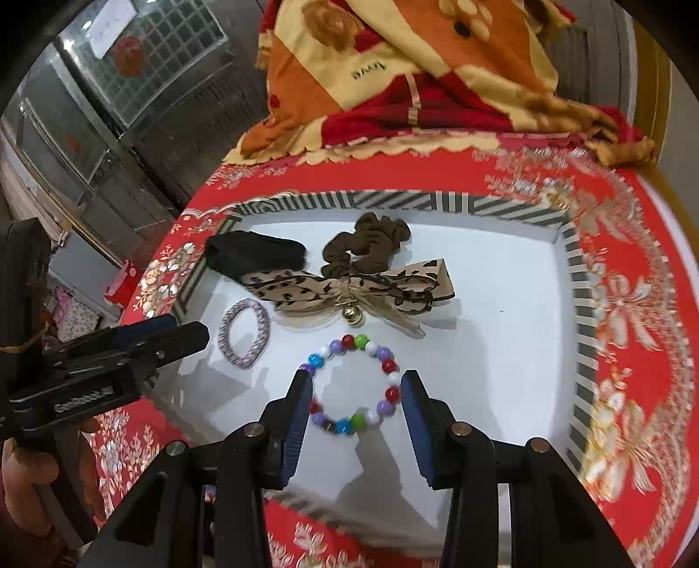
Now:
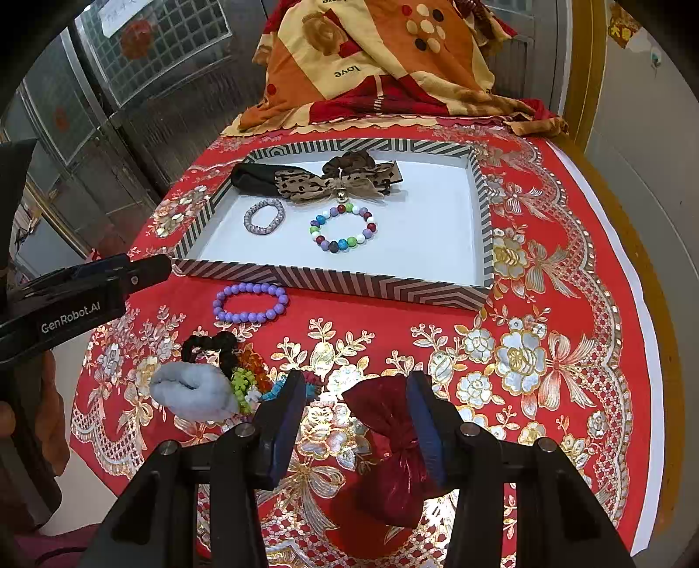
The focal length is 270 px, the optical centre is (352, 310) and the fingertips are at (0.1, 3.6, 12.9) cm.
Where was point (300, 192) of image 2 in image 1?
[287, 302]
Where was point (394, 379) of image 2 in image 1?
out of view
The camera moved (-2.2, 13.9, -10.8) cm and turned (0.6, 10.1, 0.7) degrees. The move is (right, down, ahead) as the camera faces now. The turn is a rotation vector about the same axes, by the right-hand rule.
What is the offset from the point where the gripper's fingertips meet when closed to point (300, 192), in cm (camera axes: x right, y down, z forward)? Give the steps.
Match in image 1: (287, 302)
Lens distortion: too large to triangulate
Depth by eye ≈ 30.0 cm
Right of the camera ≈ -6.2 cm
Down from the camera ≈ -14.2 cm
From the fingertips = (right, down, depth) − fingertips = (-6.2, -14.2, 30.0) − (0.1, 3.6, 12.9) = (-6.3, -17.8, 17.1) cm
Is that point where the fingertips would close? no
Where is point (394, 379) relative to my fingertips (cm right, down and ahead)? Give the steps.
Match in image 1: out of view, so can't triangulate
Depth by eye ≈ 18.9 cm
Right of the camera ≈ 3.1 cm
Down from the camera ≈ 5.0 cm
From the fingertips = (right, down, depth) − fingertips = (3.1, 5.0, 18.9) − (0.1, 3.6, 12.9) = (3.0, 1.4, 6.0) cm
Is that point where the fingertips would close? no
